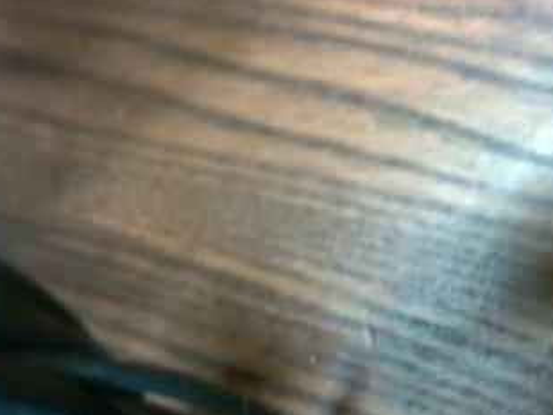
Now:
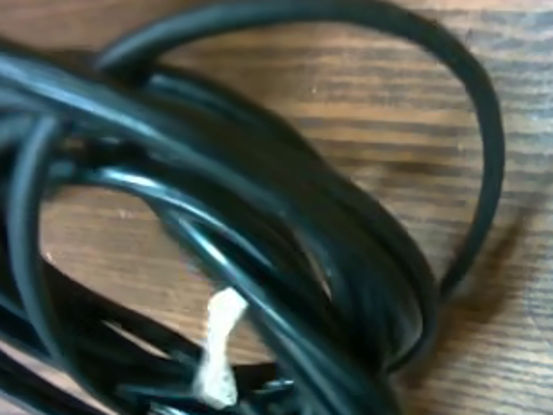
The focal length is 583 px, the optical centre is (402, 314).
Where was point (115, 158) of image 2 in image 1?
moved
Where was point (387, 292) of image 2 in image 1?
moved
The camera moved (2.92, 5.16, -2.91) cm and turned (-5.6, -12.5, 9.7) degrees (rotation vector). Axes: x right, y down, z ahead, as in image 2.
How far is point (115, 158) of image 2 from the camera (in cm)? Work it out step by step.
Same point in image 1: it moved, so can't triangulate
Depth ≈ 7.3 cm
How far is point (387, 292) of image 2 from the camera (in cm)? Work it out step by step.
Same point in image 1: it moved, so can't triangulate
Depth ≈ 9.3 cm
